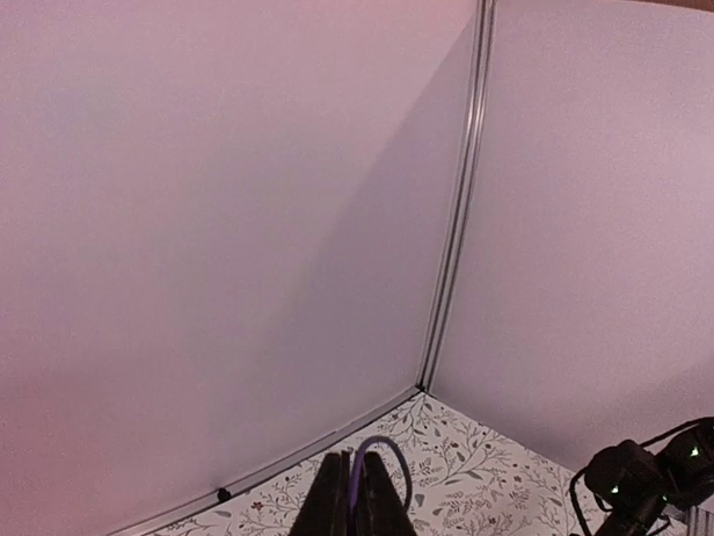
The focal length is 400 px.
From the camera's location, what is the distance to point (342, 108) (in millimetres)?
532

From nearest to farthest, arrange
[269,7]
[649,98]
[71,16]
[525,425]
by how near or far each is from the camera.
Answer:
[71,16]
[269,7]
[649,98]
[525,425]

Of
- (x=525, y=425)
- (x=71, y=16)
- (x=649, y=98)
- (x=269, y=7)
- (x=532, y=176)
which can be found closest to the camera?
(x=71, y=16)

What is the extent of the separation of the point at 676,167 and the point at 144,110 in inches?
31.23

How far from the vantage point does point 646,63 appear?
51.4 centimetres

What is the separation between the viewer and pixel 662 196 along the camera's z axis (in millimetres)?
546

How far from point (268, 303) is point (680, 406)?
770mm

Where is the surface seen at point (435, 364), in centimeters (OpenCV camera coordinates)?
(19.5, 24.0, 95.1)

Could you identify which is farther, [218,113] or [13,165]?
[218,113]

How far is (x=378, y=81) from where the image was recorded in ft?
1.85

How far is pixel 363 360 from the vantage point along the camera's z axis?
2.487 ft

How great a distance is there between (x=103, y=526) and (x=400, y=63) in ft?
2.84

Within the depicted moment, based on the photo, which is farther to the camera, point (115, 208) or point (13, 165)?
point (115, 208)

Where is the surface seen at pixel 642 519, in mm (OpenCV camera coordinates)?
(325, 284, 304)

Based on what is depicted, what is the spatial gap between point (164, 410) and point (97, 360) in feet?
0.41

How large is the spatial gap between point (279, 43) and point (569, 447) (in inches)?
36.08

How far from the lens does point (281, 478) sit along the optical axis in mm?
607

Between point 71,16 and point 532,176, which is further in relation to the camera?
point 532,176

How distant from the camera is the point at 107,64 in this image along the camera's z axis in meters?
0.30

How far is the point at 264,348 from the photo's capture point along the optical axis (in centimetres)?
56.3

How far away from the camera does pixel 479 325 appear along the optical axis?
0.85 meters

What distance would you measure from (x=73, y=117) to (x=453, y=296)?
0.81m

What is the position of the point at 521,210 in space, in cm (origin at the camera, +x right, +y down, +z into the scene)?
(33.3, -11.6, 75.1)
